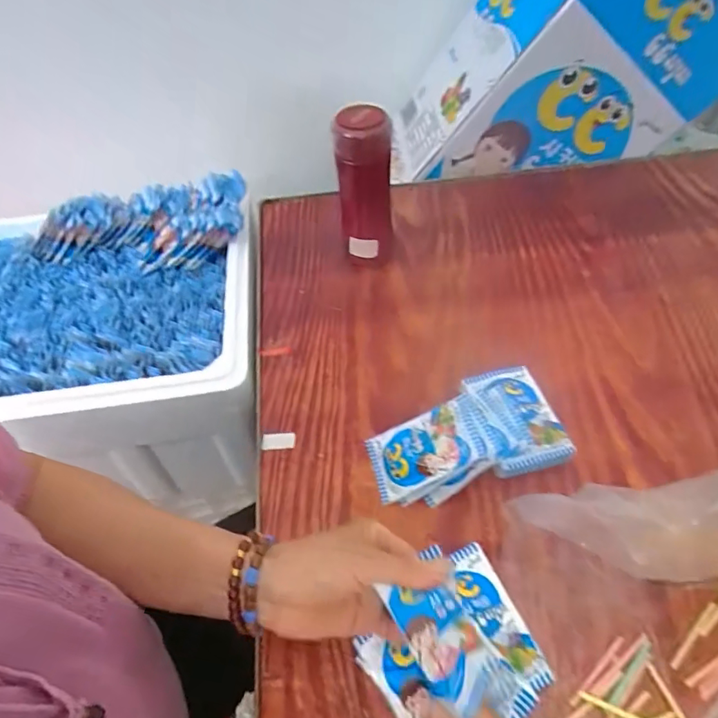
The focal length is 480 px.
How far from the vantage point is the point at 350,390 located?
1.704 feet

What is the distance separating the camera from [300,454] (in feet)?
1.560

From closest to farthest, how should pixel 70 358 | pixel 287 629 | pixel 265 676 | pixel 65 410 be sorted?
pixel 287 629 < pixel 265 676 < pixel 65 410 < pixel 70 358

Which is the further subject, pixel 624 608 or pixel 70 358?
pixel 70 358

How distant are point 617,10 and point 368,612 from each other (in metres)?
0.752

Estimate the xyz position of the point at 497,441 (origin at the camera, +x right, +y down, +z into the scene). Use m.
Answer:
(0.123, 0.074, 0.428)

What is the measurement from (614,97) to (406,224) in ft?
1.183

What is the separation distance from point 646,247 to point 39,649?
739 millimetres

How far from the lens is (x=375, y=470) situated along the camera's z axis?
45.5cm

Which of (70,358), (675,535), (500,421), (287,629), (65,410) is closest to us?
(675,535)

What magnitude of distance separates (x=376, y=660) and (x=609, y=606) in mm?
182

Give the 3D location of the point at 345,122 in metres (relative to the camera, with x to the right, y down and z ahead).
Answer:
(-0.014, -0.254, 0.517)

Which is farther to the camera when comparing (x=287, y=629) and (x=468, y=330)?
(x=468, y=330)

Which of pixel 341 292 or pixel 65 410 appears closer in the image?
pixel 65 410

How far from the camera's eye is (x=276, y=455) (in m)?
0.479

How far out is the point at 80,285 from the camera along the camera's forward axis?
0.695 metres

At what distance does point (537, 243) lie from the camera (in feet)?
2.121

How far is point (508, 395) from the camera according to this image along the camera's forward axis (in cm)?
47.0

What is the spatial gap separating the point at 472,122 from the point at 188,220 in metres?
0.437

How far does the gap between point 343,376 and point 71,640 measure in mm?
333

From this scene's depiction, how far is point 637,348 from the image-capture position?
53.4 centimetres

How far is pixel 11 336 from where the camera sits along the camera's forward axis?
0.612 m

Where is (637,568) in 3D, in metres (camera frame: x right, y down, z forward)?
(0.174, 0.131, 0.300)
